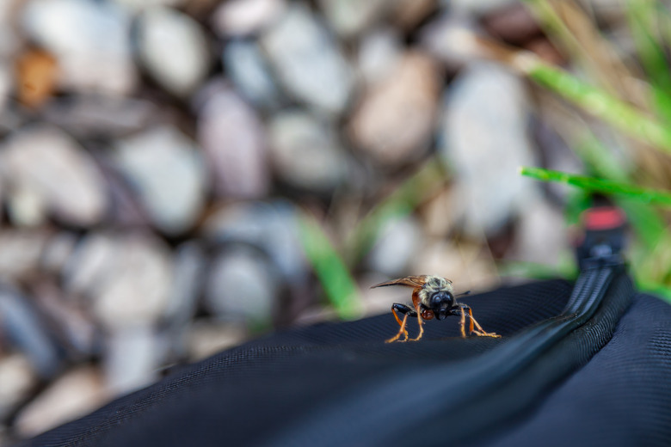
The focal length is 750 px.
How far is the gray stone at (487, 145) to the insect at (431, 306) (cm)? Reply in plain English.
Somewhere around 12.4 centimeters.
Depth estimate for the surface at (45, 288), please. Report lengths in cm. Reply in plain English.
Estimated at 19.8 centimeters.
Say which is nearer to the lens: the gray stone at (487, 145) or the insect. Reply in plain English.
Looks like the insect.
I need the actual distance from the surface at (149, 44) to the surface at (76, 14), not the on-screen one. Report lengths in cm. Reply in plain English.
Approximately 2.0 centimeters.
